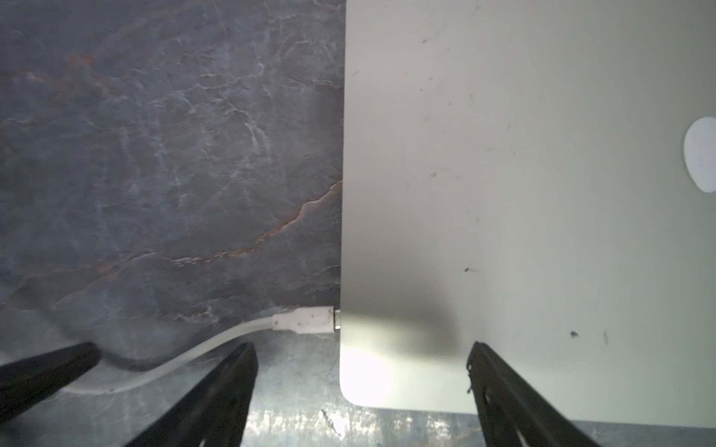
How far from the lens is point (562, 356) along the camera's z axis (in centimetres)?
10.2

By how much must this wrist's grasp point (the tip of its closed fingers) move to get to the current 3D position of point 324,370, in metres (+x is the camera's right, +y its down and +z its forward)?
(-0.016, 0.016, 0.024)

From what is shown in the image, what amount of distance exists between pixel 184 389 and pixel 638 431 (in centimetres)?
20.8

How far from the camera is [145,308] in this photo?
12.3cm

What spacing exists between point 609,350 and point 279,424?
0.484 ft

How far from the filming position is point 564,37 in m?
0.10

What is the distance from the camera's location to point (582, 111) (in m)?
0.10

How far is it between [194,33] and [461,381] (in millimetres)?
192

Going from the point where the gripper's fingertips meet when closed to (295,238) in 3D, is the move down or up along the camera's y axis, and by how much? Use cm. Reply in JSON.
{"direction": "up", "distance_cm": 4.2}

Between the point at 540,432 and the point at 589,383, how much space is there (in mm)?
65

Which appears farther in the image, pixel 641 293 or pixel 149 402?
pixel 149 402

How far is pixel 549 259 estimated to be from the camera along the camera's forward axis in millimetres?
102

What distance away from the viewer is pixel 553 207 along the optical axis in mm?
102

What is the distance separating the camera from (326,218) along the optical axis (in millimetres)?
118

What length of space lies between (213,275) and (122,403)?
0.08 metres

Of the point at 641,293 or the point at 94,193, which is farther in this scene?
the point at 94,193

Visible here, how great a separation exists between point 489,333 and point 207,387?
10.4 cm

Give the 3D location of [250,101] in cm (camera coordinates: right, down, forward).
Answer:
(-5.1, -5.3, 11.9)

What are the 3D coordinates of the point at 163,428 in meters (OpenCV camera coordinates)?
(-0.045, 0.045, 0.058)

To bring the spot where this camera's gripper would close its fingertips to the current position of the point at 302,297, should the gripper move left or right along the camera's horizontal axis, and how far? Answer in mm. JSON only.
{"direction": "left", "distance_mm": 27}

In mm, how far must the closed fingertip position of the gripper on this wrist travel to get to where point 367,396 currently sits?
26

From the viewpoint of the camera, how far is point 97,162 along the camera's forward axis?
0.12 metres

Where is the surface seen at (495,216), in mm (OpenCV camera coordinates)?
(57, -1, 104)

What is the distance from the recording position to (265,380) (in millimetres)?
121

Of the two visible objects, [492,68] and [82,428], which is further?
[82,428]
